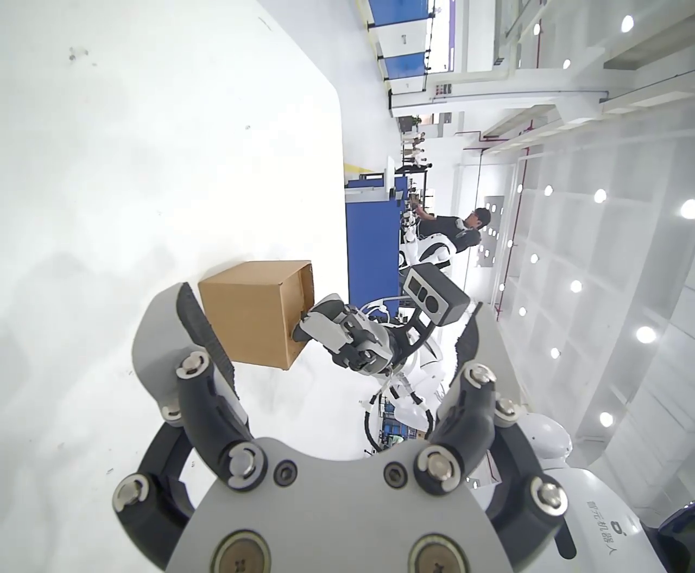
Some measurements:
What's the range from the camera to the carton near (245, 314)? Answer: ~225 mm.
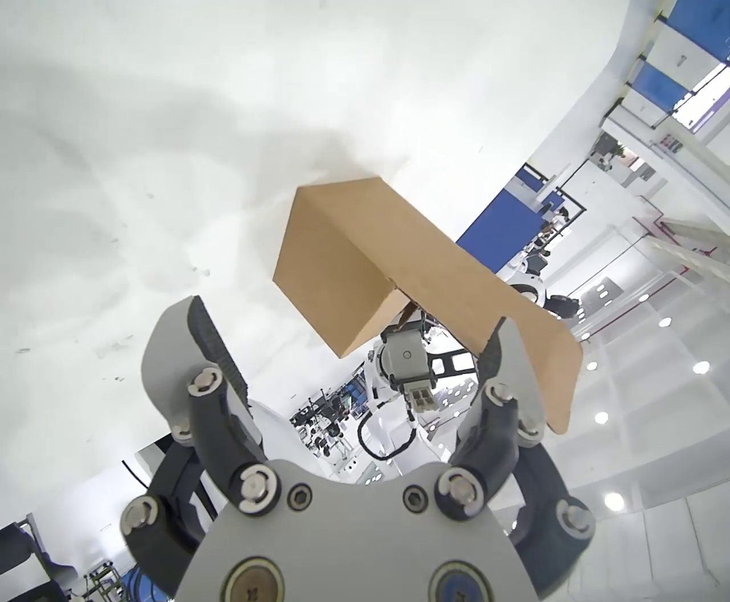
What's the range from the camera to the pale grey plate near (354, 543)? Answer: ~53 mm.
